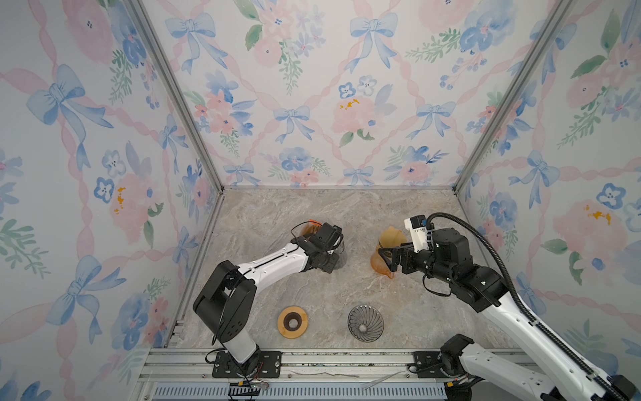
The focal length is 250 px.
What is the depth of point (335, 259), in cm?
80.4
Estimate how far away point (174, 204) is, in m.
0.909
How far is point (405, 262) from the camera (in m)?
0.625
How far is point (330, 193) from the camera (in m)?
1.228
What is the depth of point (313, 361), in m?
0.769
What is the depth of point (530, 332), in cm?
44.0
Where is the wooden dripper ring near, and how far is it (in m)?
(292, 321), 0.838 m
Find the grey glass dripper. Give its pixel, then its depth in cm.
(365, 322), 81.6 cm
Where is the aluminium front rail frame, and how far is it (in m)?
(319, 375), 0.742 m
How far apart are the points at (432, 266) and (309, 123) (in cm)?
73.4
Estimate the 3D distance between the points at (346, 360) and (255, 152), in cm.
89.7
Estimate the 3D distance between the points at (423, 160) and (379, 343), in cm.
81.8
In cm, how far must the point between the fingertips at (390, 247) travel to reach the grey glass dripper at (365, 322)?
27.5
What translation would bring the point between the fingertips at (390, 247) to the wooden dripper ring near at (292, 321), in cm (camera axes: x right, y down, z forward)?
-30.0, 26.2, 10.5
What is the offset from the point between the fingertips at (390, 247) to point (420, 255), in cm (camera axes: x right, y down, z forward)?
4.8, 0.4, -10.9
